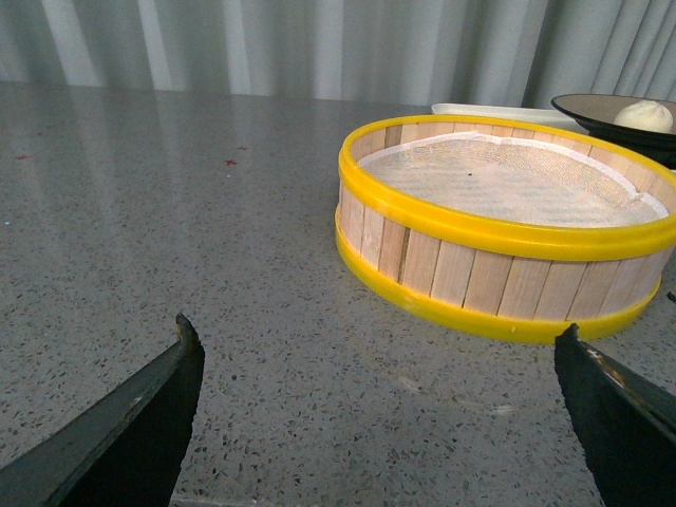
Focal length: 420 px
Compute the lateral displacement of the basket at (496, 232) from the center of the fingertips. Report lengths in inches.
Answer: right by 2.6
